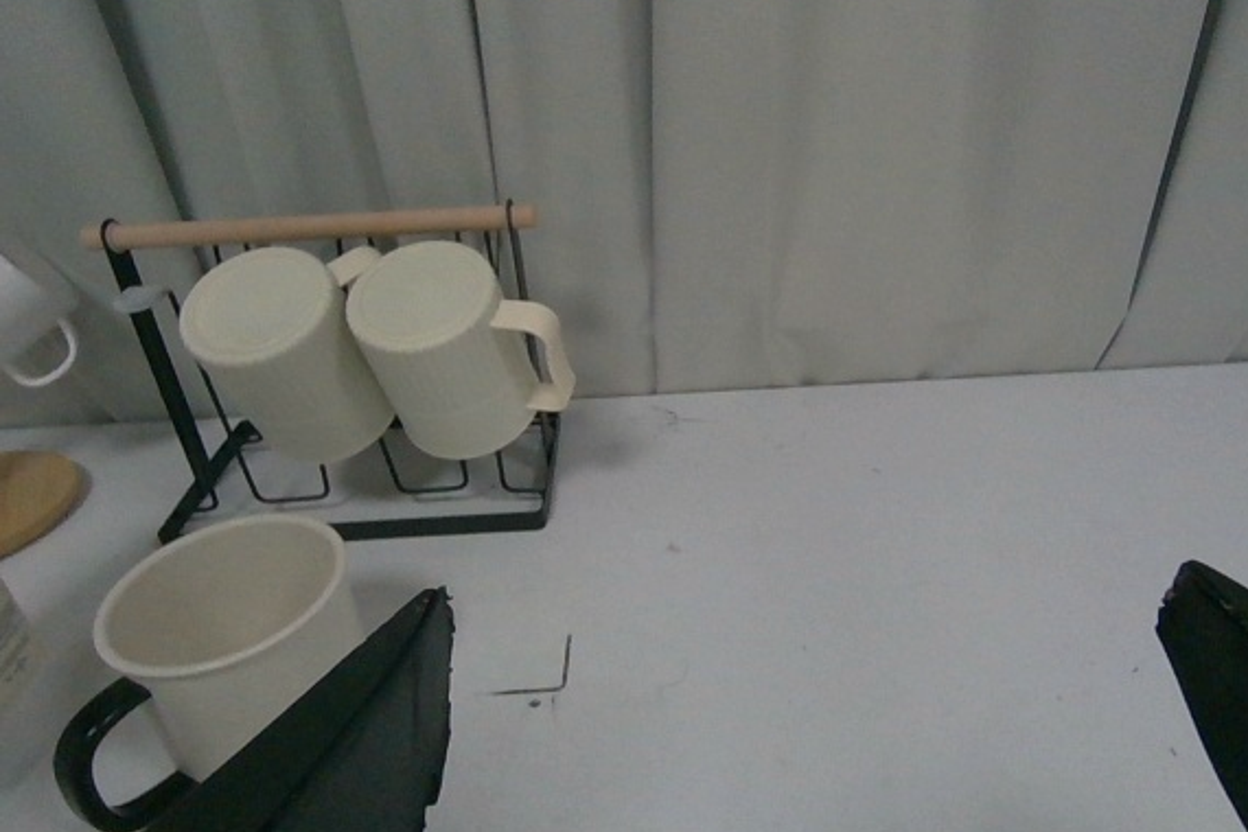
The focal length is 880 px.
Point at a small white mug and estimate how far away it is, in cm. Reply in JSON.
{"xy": [266, 331], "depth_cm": 40.4}
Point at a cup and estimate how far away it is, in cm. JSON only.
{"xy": [226, 622], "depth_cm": 38.7}
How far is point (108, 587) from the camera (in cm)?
47.7
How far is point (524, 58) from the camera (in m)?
0.48
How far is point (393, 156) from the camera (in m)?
0.50
